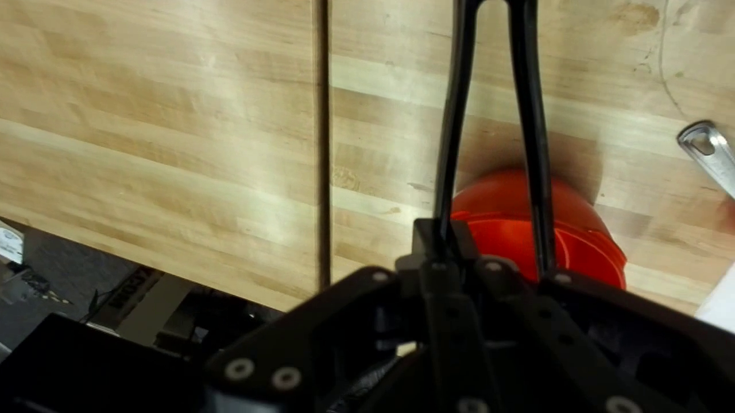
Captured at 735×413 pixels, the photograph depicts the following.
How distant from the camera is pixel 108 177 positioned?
508mm

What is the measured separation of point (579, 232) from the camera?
253mm

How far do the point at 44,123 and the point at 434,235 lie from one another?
51.4cm

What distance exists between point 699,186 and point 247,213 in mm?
412

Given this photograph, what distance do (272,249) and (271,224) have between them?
0.047 m

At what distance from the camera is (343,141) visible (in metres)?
0.366

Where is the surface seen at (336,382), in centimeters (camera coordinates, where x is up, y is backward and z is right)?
(-4.3, -10.3, -0.8)

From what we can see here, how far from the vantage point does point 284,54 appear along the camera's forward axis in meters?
0.327

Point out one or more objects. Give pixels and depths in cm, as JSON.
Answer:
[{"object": "table", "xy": [201, 115], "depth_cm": 39.7}]

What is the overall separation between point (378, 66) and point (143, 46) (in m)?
0.210

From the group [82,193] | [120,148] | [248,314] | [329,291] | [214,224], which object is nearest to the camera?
[329,291]

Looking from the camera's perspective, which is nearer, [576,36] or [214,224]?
[576,36]

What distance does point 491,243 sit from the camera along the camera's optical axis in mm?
348

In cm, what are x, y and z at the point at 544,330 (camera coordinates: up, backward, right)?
(-2.7, -9.2, 3.9)

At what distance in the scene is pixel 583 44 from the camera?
0.257 m

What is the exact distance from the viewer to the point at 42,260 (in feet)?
8.760

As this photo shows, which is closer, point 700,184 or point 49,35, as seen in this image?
point 700,184

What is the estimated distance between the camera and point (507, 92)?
0.292 m
